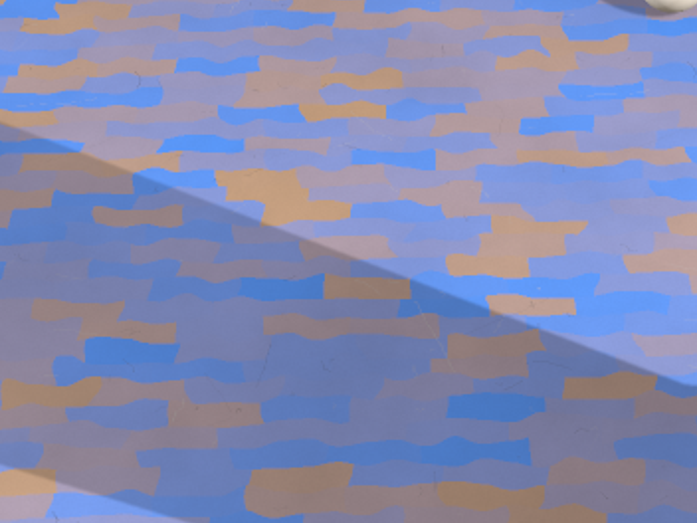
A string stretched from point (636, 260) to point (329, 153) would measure 119 millimeters.
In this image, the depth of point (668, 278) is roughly 651 millimeters.
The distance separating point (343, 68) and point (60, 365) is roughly 168 millimeters.
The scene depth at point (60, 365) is 642 millimeters.
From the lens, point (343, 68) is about 738 millimeters away.
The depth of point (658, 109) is 710 millimeters.
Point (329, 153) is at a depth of 705 millimeters.
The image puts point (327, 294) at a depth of 656 millimeters.
